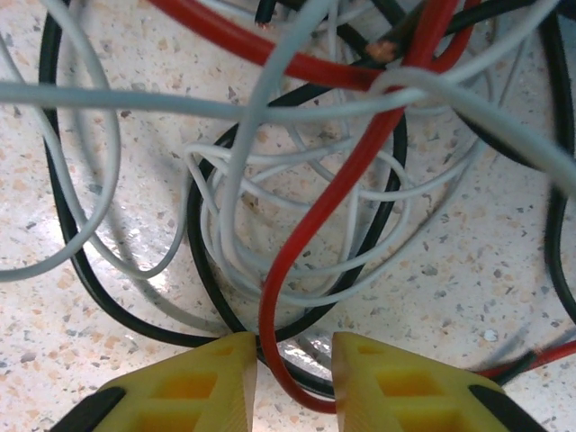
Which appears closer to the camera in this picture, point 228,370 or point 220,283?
point 228,370

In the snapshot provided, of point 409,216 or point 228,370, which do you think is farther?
point 409,216

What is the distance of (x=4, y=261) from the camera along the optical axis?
0.09 meters

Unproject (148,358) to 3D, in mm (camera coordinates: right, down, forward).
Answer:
(-40, 39, 99)

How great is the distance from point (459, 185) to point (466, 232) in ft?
0.04

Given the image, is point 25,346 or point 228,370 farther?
point 25,346

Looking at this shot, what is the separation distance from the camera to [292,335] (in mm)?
95

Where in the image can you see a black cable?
[193,244]

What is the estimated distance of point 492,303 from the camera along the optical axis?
103 millimetres

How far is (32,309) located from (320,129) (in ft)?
0.29

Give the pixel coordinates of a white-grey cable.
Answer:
(90,94)

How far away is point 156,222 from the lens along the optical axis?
9.0cm

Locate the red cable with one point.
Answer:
(361,154)

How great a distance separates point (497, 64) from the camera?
0.285 feet

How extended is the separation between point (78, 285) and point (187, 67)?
0.06 m

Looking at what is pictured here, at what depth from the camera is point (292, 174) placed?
89 millimetres

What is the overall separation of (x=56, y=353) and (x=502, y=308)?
0.13 m

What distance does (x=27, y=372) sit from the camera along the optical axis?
0.317 ft

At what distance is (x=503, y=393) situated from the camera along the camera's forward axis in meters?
0.06

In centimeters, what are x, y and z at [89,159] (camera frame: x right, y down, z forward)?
(-4.9, -1.5, 8.5)
